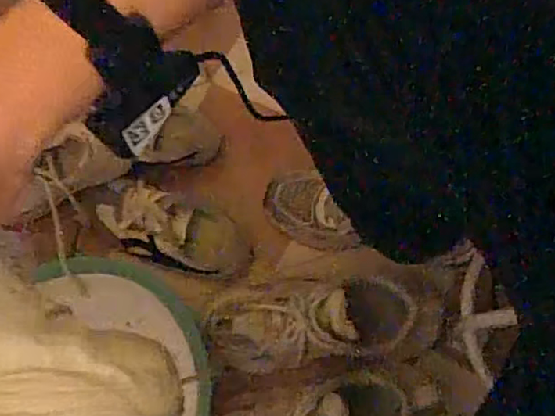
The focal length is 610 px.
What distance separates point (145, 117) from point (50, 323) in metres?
0.13

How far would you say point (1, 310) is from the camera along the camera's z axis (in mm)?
332

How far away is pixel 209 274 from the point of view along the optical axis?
79.3cm

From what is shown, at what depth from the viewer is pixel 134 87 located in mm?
342

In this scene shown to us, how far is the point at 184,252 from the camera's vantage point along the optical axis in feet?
2.59

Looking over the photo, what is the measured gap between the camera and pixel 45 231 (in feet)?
2.49

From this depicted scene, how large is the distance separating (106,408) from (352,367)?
1.353ft

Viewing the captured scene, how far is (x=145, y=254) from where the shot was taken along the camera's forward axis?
31.85 inches

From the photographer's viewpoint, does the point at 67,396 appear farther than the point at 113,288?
No

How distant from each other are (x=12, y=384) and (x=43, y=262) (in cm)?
45.8

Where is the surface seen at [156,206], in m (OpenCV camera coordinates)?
(-0.153, -0.002, 0.777)

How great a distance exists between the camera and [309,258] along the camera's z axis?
814mm

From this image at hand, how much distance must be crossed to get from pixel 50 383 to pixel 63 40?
174mm

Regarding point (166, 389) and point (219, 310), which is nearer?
point (166, 389)

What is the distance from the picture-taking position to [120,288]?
77.4 centimetres

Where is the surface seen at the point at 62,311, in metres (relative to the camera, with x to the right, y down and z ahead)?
(-0.124, 0.060, 0.358)

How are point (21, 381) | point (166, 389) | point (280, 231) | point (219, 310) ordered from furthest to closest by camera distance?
1. point (280, 231)
2. point (219, 310)
3. point (166, 389)
4. point (21, 381)

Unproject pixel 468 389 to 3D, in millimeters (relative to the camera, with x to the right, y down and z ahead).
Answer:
(209, 199, 667)

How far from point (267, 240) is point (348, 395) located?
0.23 metres

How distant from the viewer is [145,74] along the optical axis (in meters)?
0.34

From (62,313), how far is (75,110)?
0.12 m

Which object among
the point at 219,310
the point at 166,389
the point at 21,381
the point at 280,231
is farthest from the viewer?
the point at 280,231

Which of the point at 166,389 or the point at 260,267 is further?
the point at 260,267
